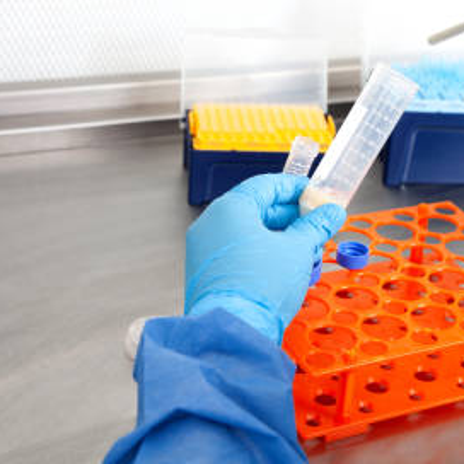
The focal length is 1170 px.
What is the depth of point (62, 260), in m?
0.750
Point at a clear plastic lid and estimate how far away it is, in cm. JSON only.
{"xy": [435, 17], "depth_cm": 101.2}
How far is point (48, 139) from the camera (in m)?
0.903
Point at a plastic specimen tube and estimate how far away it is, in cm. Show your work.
Location: (359, 139)
Opposite edges: (304, 214), (400, 74)
Size in the image = √((400 - 304)² + (214 - 74)²) = 170 px
Actual size ≈ 10.9 cm
Depth = focal length × actual size / size in the image = 1170 × 10.9 / 170 = 75.0 cm
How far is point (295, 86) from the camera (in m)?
0.930
